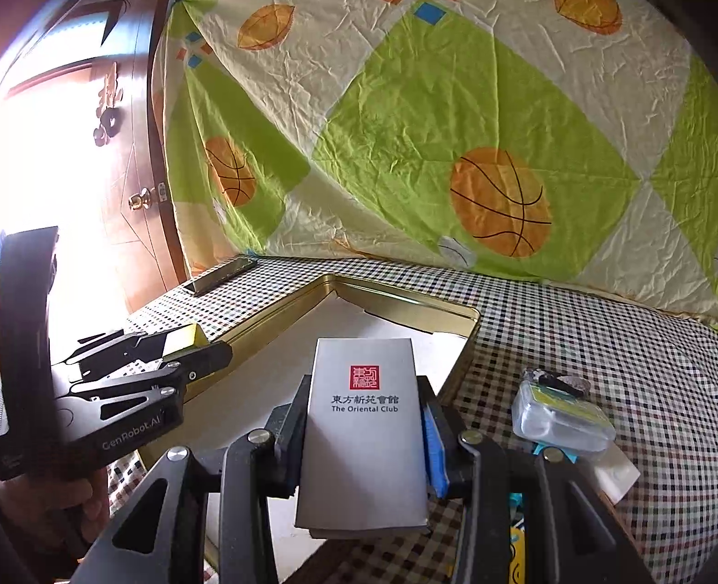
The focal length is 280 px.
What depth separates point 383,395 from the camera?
0.09 metres

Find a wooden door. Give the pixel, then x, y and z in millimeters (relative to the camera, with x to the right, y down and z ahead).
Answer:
(135, 201), at (-628, -269, 576)

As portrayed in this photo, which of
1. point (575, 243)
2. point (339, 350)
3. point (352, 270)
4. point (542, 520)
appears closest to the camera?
point (542, 520)

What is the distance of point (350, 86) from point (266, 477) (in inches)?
18.26

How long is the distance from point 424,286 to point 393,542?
34.3 centimetres

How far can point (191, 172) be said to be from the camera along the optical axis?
1.813 feet

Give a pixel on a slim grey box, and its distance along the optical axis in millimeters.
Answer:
(365, 435), 82 millimeters

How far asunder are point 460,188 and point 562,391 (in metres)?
0.30

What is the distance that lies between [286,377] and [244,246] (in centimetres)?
42.8

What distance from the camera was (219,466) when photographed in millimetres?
62

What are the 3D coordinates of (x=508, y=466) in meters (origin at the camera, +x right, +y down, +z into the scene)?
(0.043, 0.049, 0.060)

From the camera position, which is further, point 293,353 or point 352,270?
point 352,270

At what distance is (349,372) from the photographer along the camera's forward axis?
101 mm

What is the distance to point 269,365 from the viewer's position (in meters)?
0.27

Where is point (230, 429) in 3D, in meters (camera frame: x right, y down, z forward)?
(-0.107, 0.111, 0.193)

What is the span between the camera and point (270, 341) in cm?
29.4

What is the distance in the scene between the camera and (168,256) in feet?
2.22

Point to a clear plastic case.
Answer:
[561,418]

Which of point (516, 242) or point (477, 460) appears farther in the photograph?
point (516, 242)

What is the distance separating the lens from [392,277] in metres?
0.45
